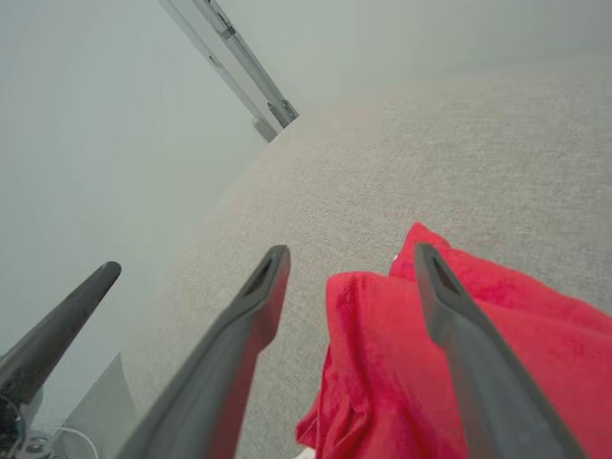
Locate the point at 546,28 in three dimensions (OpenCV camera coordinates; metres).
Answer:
(0.398, -0.336, 0.465)

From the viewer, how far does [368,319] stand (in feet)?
0.52

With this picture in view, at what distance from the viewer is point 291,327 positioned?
0.805 feet

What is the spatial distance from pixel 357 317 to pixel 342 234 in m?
0.11

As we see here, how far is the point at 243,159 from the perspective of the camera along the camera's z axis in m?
1.14

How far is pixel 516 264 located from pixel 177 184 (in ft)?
3.39

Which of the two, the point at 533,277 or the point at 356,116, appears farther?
the point at 356,116

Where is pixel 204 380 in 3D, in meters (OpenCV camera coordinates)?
(-0.020, 0.030, 0.064)

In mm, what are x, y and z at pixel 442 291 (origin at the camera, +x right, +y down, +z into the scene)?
(36, 16, 80)

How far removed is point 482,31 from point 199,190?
91.3 cm

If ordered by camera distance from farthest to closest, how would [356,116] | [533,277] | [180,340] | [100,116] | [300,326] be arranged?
[100,116], [356,116], [180,340], [300,326], [533,277]

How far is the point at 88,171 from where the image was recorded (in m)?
0.88

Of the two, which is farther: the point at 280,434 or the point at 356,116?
the point at 356,116

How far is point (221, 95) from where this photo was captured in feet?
3.37

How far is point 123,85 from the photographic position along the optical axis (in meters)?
0.87

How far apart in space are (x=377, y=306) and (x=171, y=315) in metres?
0.30

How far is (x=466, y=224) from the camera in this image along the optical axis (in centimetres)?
20.0

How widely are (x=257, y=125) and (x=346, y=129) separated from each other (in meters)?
0.80

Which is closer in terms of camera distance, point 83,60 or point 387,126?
point 387,126

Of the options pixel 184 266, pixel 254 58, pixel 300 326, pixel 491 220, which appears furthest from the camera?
pixel 254 58

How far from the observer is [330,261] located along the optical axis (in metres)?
0.26

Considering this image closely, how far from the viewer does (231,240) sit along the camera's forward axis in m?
0.39

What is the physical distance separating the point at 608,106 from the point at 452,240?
14.5 centimetres
